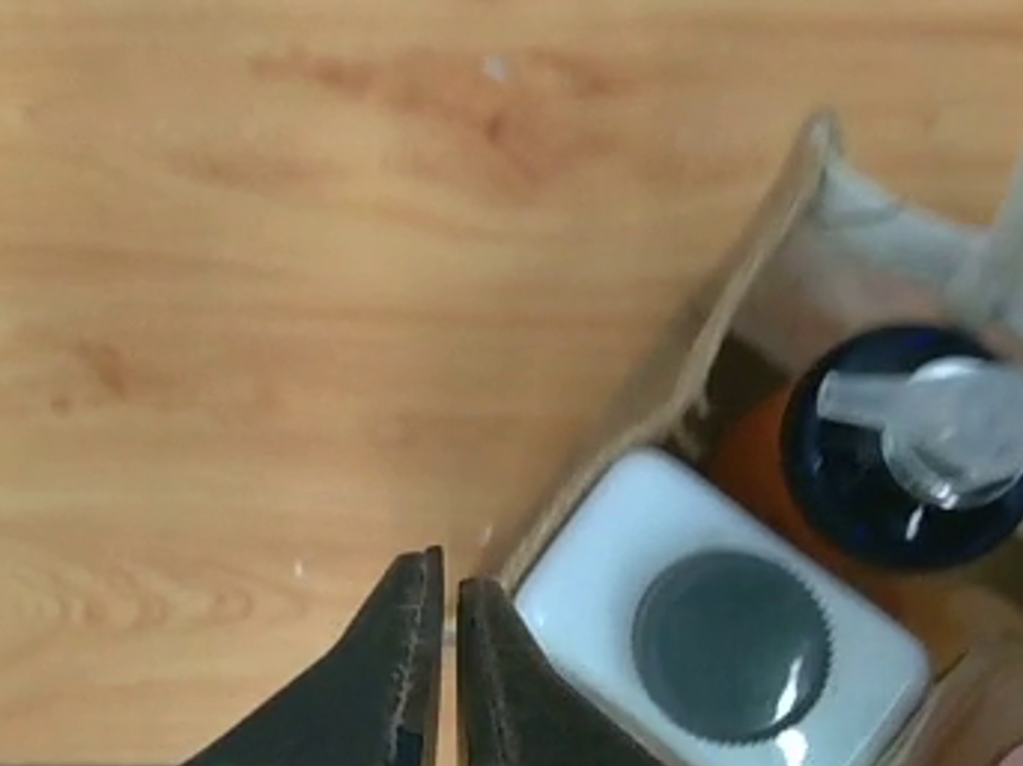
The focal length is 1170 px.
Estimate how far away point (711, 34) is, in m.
0.397
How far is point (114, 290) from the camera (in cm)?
40.7
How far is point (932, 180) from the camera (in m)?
0.387
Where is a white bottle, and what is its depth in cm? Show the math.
Location: (732, 651)
Edges: (561, 529), (873, 759)
Size in the image = √((873 − 561)² + (759 − 529)²) = 388 px
Actual size ≈ 7.3 cm
Depth = focal length × actual size / size in the image = 1170 × 7.3 / 388 = 22.0 cm
